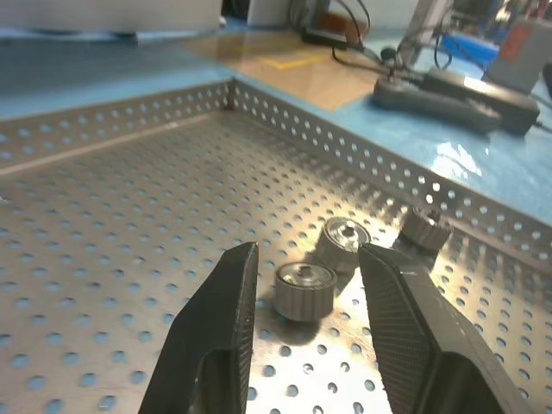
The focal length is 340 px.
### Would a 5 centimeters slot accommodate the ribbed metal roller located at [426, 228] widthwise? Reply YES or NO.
YES

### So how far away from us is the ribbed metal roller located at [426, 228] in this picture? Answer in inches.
10.9

